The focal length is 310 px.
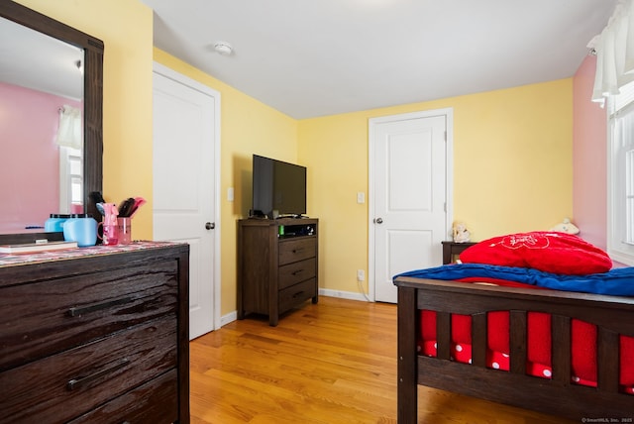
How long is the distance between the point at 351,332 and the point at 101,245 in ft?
6.51

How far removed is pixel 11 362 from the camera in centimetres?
84

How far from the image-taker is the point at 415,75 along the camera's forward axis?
2662 millimetres

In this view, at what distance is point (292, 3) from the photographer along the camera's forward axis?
172 centimetres

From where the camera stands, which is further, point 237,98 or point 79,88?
point 237,98

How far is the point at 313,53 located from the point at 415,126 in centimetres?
155

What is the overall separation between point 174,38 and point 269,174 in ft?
4.41

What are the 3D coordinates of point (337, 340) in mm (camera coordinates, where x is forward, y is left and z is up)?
(2449, -163, -1028)

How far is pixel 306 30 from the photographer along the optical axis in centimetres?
197

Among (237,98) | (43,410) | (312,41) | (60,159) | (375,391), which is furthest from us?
(237,98)

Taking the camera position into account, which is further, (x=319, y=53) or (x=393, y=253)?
(x=393, y=253)

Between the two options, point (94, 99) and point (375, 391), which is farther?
point (375, 391)

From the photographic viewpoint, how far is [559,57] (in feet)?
7.75

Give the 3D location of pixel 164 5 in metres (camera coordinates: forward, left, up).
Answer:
(1.73, 0.86, 1.17)

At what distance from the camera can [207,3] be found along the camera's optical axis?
1716 millimetres

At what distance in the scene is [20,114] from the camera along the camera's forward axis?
1196 millimetres

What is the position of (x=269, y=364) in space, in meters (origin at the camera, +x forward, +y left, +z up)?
(2.06, 0.32, -1.02)

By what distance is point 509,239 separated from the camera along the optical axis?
131cm

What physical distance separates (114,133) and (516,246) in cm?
195

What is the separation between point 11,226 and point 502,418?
2.33 metres

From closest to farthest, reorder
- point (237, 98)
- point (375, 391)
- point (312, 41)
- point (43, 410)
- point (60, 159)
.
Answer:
point (43, 410) → point (60, 159) → point (375, 391) → point (312, 41) → point (237, 98)

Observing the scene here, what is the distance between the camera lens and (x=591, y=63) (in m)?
2.27

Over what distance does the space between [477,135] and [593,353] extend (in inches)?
100
